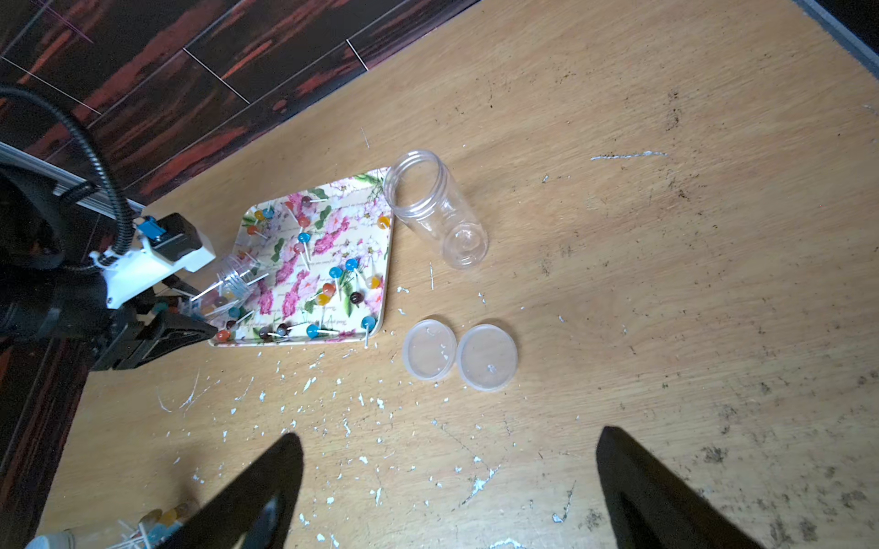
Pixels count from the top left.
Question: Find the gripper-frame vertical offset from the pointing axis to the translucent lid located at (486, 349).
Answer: Down 9.9 centimetres.

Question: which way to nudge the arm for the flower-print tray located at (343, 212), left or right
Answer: Left.

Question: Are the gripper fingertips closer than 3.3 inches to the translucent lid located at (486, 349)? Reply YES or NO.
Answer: NO.

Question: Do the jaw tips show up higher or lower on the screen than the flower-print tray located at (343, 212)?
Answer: Lower.

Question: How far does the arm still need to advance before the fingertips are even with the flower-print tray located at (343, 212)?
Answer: About 35.3 centimetres.

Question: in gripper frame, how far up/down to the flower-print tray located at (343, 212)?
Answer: Down 3.4 centimetres.

